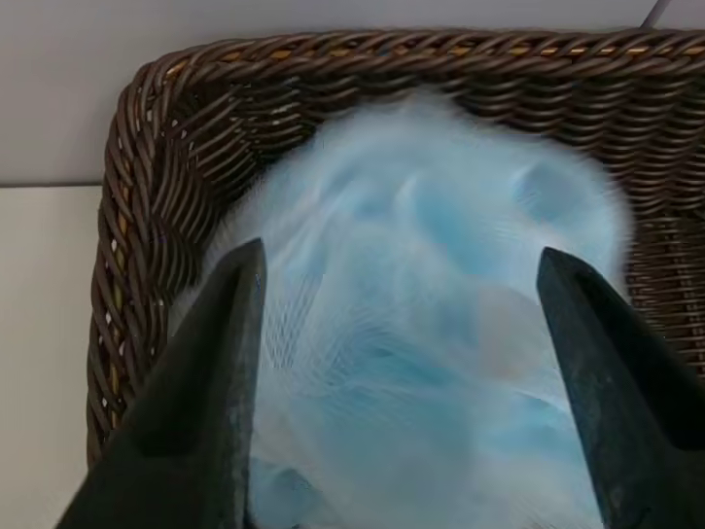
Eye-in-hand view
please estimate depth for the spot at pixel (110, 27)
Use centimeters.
21
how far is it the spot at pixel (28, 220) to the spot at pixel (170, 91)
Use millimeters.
152
